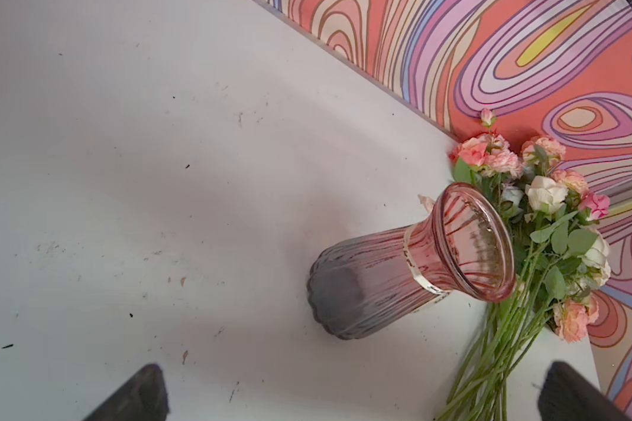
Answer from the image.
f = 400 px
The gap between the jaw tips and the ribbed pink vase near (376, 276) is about 298 mm.
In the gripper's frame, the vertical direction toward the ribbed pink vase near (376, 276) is down.
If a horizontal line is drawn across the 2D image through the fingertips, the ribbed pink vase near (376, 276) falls above it.
